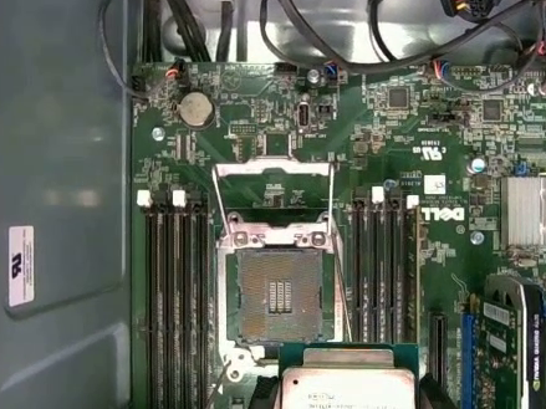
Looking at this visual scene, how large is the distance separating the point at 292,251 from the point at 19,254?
0.482 feet

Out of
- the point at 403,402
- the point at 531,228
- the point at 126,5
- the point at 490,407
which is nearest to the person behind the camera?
the point at 403,402

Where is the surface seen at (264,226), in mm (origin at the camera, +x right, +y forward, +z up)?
(-5, 295, -13)

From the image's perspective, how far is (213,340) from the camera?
11.82 inches

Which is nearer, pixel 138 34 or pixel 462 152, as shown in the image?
pixel 462 152

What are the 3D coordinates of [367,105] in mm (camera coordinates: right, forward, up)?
(58, 300, 61)

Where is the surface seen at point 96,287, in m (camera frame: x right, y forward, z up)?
(-0.091, 0.264, -0.044)

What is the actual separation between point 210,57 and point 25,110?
0.491 ft

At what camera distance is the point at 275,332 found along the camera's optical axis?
29.5 cm

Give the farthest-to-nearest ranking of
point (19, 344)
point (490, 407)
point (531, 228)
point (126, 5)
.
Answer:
point (126, 5)
point (531, 228)
point (490, 407)
point (19, 344)

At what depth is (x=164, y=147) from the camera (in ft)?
1.012

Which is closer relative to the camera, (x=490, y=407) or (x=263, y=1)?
(x=490, y=407)

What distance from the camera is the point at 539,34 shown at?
0.282 m

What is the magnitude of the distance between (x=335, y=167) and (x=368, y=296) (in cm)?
8.1

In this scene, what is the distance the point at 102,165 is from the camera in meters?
0.275

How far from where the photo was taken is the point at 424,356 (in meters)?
0.291

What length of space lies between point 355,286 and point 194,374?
11.1 centimetres

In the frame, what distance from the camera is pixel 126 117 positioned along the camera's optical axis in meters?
0.305

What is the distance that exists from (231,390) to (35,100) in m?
0.194

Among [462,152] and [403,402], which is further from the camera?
[462,152]

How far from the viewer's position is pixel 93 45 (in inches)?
10.39

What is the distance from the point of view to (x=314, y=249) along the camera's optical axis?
0.965ft

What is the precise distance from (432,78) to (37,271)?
23.8 centimetres
